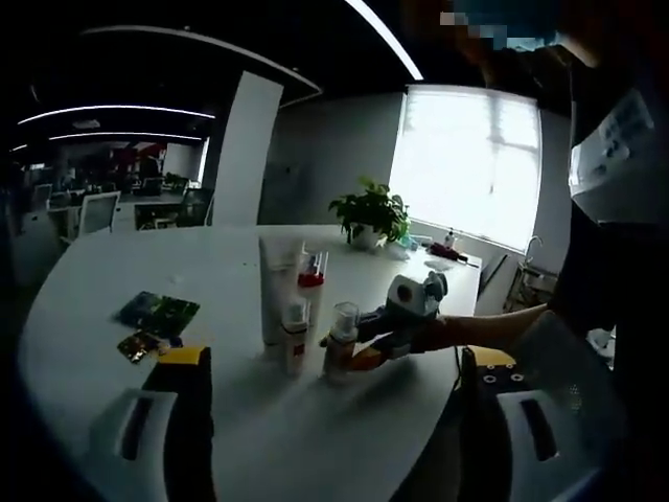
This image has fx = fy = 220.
Which one is farther, camera-wise: the white tube at (x=274, y=293) or the point at (x=477, y=387)? the white tube at (x=274, y=293)
Kindly provide the distance between the white tube at (x=274, y=293) and the point at (x=224, y=413). Measure in mm. Roughly is fine. around 167 millimetres
Check whether the distance from the camera to the point at (x=479, y=337) is below 600 millimetres. Return a boolean. true
What's the straight distance from the point at (x=479, y=174) over to the point at (x=276, y=205)? Measure in mm. Roughly is fine. around 3122 millimetres
What depth would a depth sensor at the camera report for the point at (x=184, y=200)? Measure in mm. Roughly is fine. around 1870 millimetres
Say the depth of the point at (x=225, y=301). Measure in mm. Roughly is fine. around 408 millimetres
How far does the point at (x=224, y=413) lie from the point of view of this shot? Measure in mm. Roughly is fine. around 175 millimetres
how far is the point at (x=184, y=200) from the point at (x=477, y=387) in real life
Measure in mm. Roughly is fine. around 2538 millimetres
